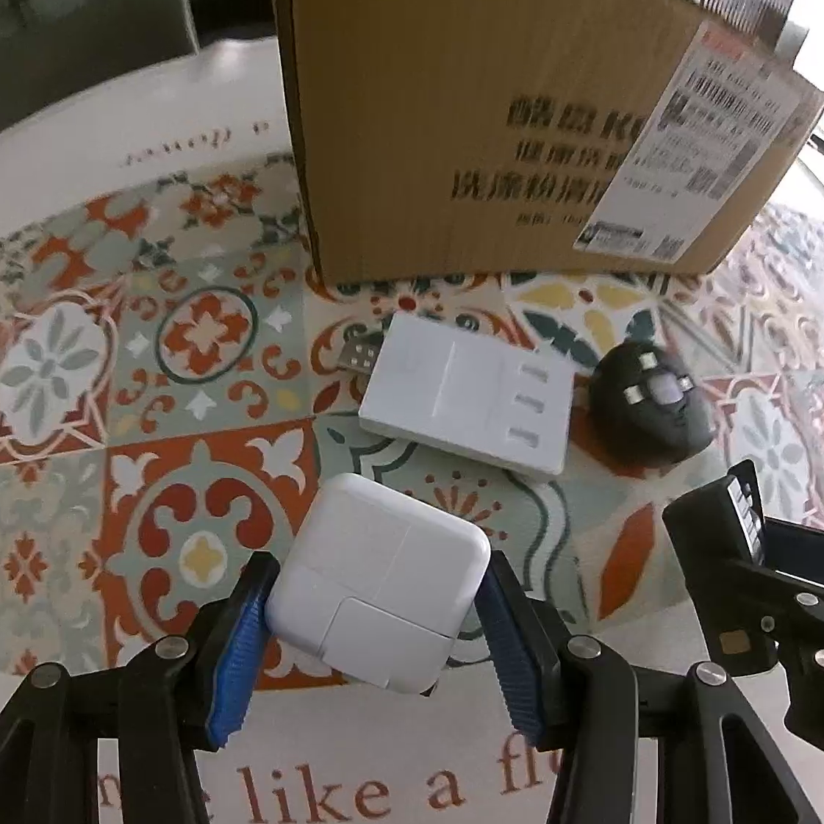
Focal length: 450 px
the white square plastic charger block aperture needed: 1.7 inches.
nearer the camera, the patterned tile-print mat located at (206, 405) or the white square plastic charger block: The white square plastic charger block.
the flat white plastic panel observed depth: 6.3 inches.
the brown cardboard box located at (492, 132) to the flat white plastic panel located at (470, 405) dist: 3.9 inches.
